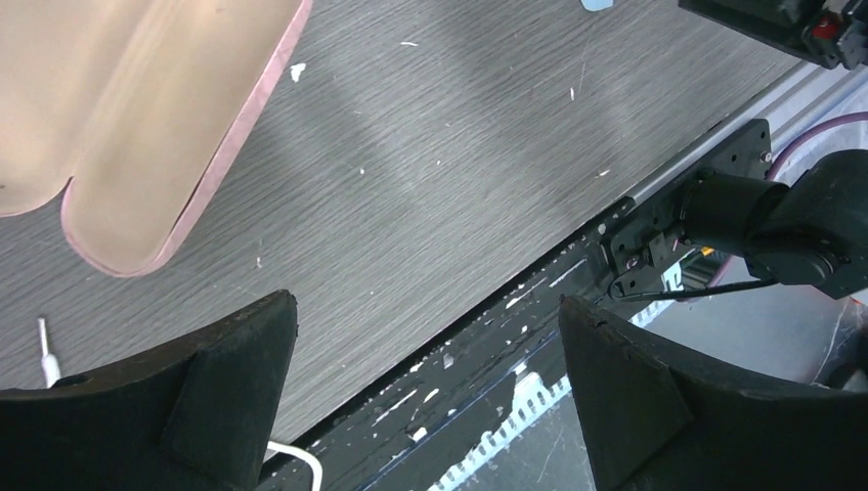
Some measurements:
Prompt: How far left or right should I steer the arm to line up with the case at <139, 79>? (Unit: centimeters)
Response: 12.9 cm to the left

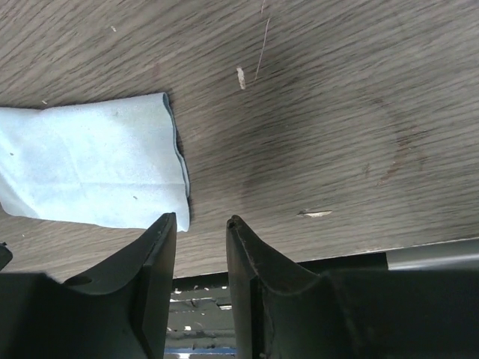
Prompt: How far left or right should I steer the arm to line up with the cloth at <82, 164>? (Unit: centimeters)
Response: 6.1 cm to the left

